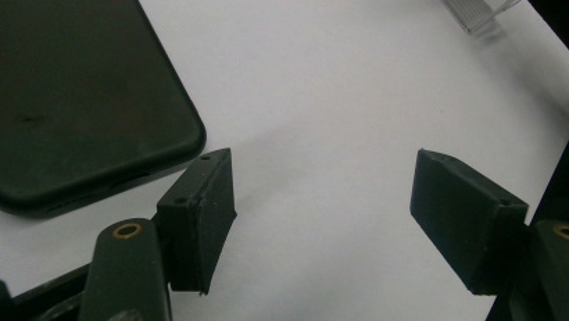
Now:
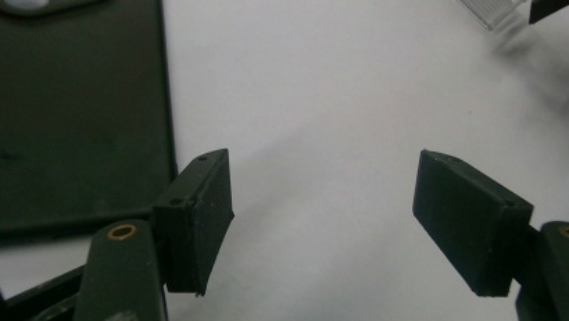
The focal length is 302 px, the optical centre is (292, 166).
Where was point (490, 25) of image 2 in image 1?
[470, 30]
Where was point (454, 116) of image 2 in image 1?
[426, 112]
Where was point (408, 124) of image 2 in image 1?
[379, 114]
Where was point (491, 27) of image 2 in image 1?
[472, 32]
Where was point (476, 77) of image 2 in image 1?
[452, 77]
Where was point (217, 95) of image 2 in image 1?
[178, 58]
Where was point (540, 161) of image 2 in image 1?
[503, 166]
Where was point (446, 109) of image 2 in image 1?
[419, 104]
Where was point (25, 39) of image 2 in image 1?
out of view
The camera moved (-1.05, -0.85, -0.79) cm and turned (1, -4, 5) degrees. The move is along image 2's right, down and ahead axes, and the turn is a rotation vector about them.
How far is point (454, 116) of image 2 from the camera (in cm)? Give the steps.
In image 1: (426, 112)
Lens distortion: small
Corrected for the turn = (426, 112) rotated by (-1, 4, -5) degrees = (446, 103)
Shift in y = 103 - 116 = -13 px
Pixels from centre = 103 - 166 = -63 px
Depth = (focal length * move down - pixels from centre * move ahead) / shift = (302 * (-0.85) - (-63) * (-0.79)) / (-13) = (-256.7 - 49.77) / (-13) = -306.47 / (-13) = 23.6 cm
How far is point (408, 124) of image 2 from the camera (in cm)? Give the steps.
In image 1: (379, 114)
Lens distortion: small
Corrected for the turn = (379, 114) rotated by (-1, 4, -5) degrees = (397, 110)
Shift in y = 110 - 124 = -14 px
Pixels from centre = 110 - 166 = -56 px
Depth = (focal length * move down - pixels from centre * move ahead) / shift = (302 * (-0.85) - (-56) * (-0.79)) / (-14) = (-256.7 - 44.24) / (-14) = -300.94 / (-14) = 21.5 cm
